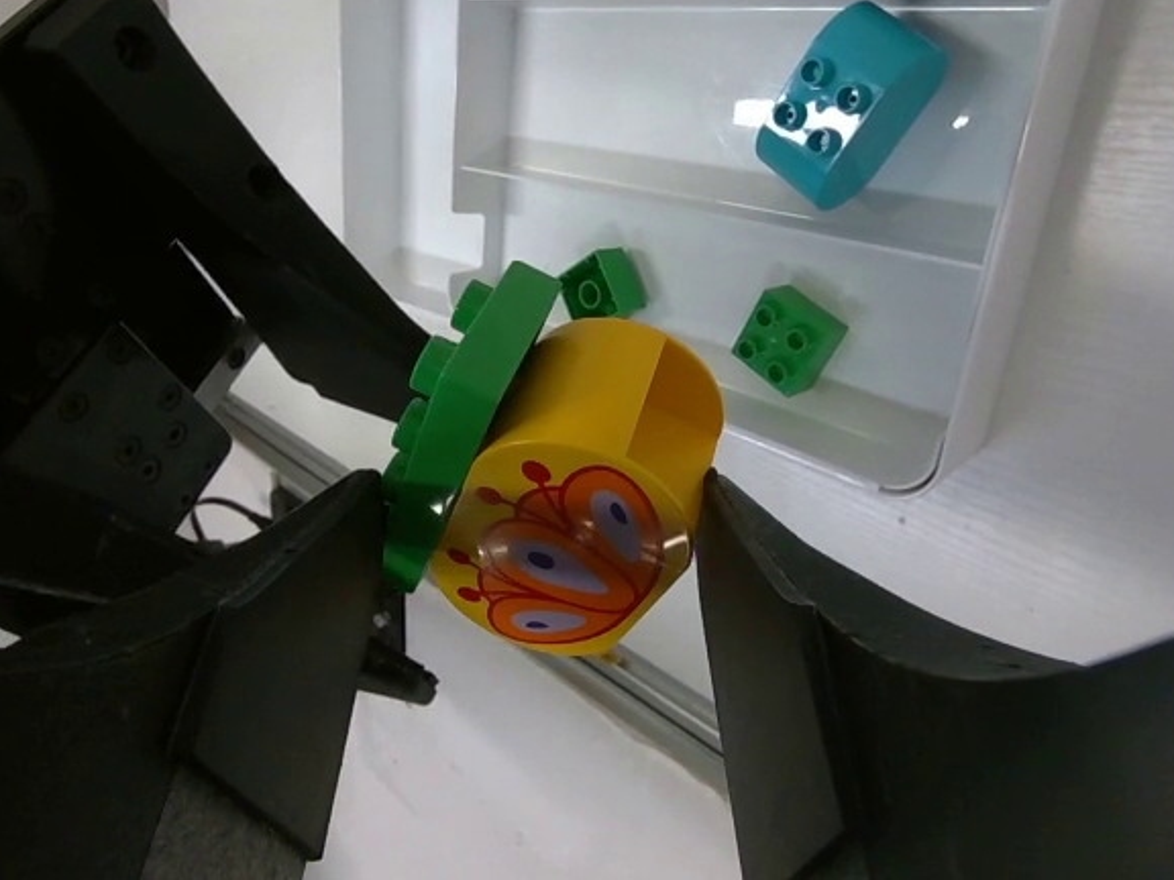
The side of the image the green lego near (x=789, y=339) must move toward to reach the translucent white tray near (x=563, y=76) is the left.
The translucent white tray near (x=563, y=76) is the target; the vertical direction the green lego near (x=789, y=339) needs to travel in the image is up.
